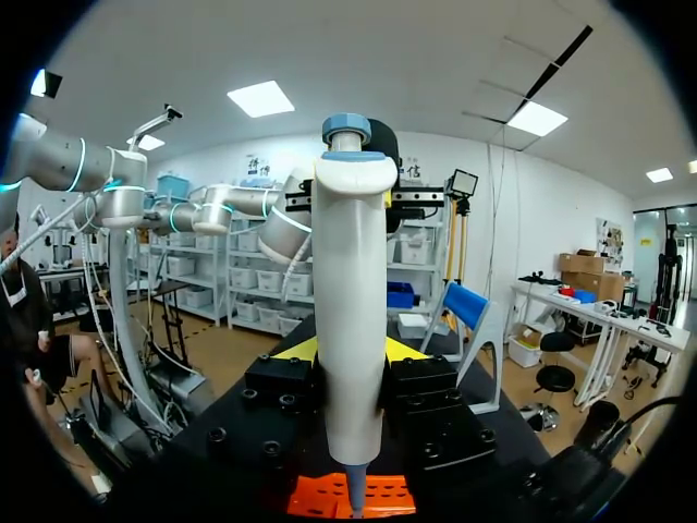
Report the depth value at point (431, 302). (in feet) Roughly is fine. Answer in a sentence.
Point (431, 302) is at a depth of 8 feet.
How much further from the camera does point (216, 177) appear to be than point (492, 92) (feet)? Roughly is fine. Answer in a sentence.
Behind point (492, 92), at a greater camera distance, sits point (216, 177), by 5 feet.
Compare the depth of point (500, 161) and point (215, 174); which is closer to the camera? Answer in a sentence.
In this photo, of point (500, 161) and point (215, 174), the one closer to the camera is point (500, 161).
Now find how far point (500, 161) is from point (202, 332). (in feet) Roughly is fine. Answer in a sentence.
Measured point to point, point (202, 332) and point (500, 161) are 14 feet apart.
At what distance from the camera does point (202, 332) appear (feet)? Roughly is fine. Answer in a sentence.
Point (202, 332) appears at a camera distance of 7 feet.
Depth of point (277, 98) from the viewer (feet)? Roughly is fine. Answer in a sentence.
The camera is separated from point (277, 98) by 6 feet.
